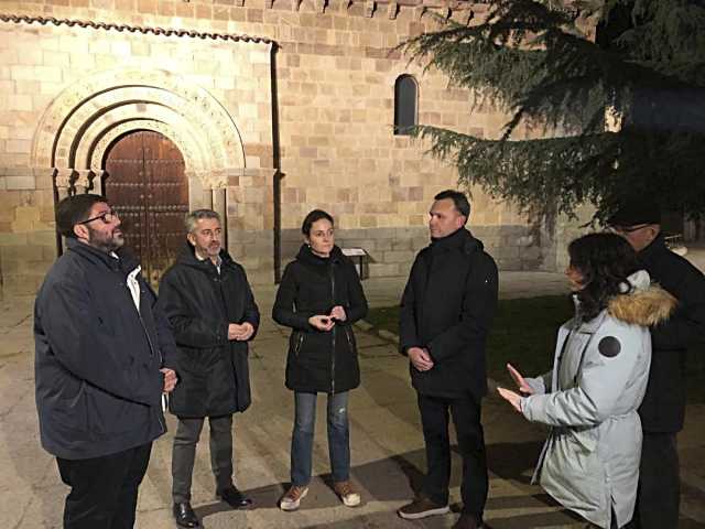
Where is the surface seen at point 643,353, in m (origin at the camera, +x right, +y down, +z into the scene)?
(1.14, 0.35, 2.04)

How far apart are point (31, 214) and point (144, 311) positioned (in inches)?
364

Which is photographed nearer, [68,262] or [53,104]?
[68,262]

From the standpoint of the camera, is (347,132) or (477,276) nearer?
(477,276)

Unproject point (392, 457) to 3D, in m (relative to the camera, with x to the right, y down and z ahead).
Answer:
(0.29, 1.41, 3.80)

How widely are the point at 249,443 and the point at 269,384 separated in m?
1.34

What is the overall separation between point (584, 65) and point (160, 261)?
9.62 meters

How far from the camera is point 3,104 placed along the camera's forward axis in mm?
9602

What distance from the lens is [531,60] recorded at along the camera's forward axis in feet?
18.5

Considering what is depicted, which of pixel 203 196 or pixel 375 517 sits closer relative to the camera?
pixel 375 517

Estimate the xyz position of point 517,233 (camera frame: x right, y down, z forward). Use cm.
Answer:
(425, -81, 1347)

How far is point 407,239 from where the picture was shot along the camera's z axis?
12570 mm

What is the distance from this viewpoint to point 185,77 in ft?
34.2

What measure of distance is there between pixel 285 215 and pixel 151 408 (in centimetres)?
956

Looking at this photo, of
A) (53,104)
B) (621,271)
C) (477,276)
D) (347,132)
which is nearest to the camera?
(621,271)

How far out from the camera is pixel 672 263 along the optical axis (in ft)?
8.13

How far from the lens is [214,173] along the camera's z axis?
10938 mm

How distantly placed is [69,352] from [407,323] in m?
1.80

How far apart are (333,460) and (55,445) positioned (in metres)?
1.65

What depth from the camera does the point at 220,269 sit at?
3.17 metres

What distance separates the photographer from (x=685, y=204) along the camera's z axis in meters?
4.40

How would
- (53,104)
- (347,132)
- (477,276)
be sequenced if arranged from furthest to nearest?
1. (347,132)
2. (53,104)
3. (477,276)

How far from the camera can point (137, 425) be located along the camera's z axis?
221cm
